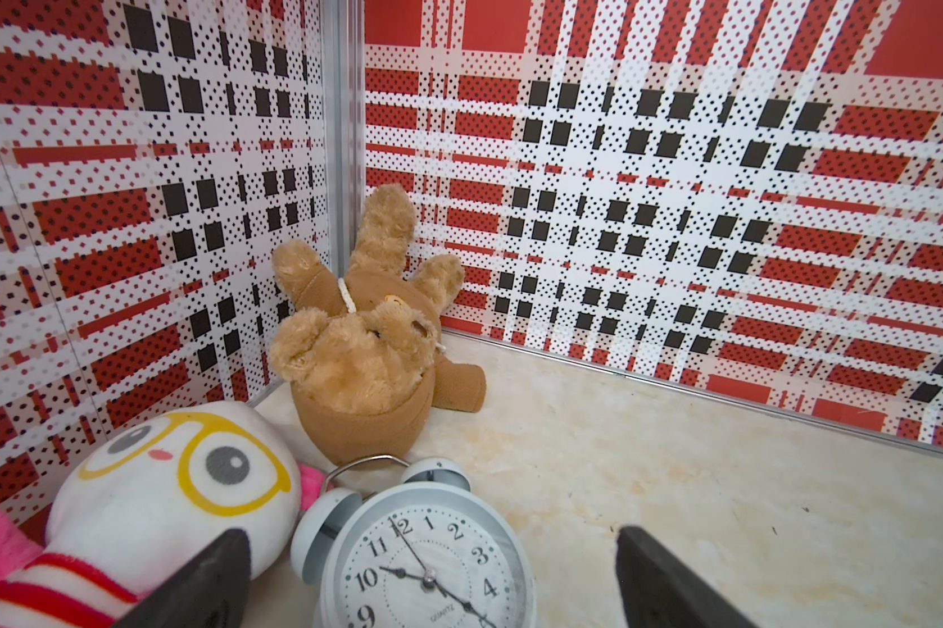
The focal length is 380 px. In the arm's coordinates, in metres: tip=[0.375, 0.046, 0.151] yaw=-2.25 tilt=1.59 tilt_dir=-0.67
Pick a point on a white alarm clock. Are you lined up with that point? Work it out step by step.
White alarm clock: at (427, 583)
Going straight down, the gripper lands: below the image
Error right in the image: about 0.008 m
Error up in the image: about 0.053 m
Image right, in the arm's axes = (cos(yaw), sin(yaw)) = (cos(-2.25), sin(-2.25)) = (-0.628, -0.778)
Image up, in the arm's axes = (-sin(yaw), cos(yaw)) = (0.778, -0.628)
Move = error right * image right + error up * image up = 0.008 * (-0.628, -0.778) + 0.053 * (0.778, -0.628) = (0.036, -0.040) m
New position = tip + move = (0.375, 0.046) + (0.036, -0.040) = (0.411, 0.006) m
Length of the move = sqrt(0.036^2 + (-0.040)^2) = 0.054 m
Lined up (within 0.02 m)? 0.054 >= 0.02, so no
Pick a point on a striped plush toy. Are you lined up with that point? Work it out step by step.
Striped plush toy: at (165, 483)
Going straight down, the gripper lands: below the image
Error right in the image: about -0.123 m
Error up in the image: about 0.071 m
Image right, in the arm's axes = (cos(yaw), sin(yaw)) = (cos(-2.25), sin(-2.25)) = (-0.628, -0.778)
Image up, in the arm's axes = (-sin(yaw), cos(yaw)) = (0.778, -0.628)
Move = error right * image right + error up * image up = -0.123 * (-0.628, -0.778) + 0.071 * (0.778, -0.628) = (0.132, 0.051) m
New position = tip + move = (0.375, 0.046) + (0.132, 0.051) = (0.507, 0.097) m
Length of the move = sqrt(0.132^2 + 0.051^2) = 0.142 m
Lined up (within 0.02 m)? 0.142 >= 0.02, so no
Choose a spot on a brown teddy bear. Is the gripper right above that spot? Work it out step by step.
Brown teddy bear: at (357, 351)
Going straight down, the gripper lands: below the image
Error right in the image: about -0.047 m
Error up in the image: about 0.166 m
Image right, in the arm's axes = (cos(yaw), sin(yaw)) = (cos(-2.25), sin(-2.25)) = (-0.628, -0.778)
Image up, in the arm's axes = (-sin(yaw), cos(yaw)) = (0.778, -0.628)
Move = error right * image right + error up * image up = -0.047 * (-0.628, -0.778) + 0.166 * (0.778, -0.628) = (0.159, -0.068) m
New position = tip + move = (0.375, 0.046) + (0.159, -0.068) = (0.534, -0.022) m
Length of the move = sqrt(0.159^2 + (-0.068)^2) = 0.173 m
Lined up (within 0.02 m)? 0.173 >= 0.02, so no
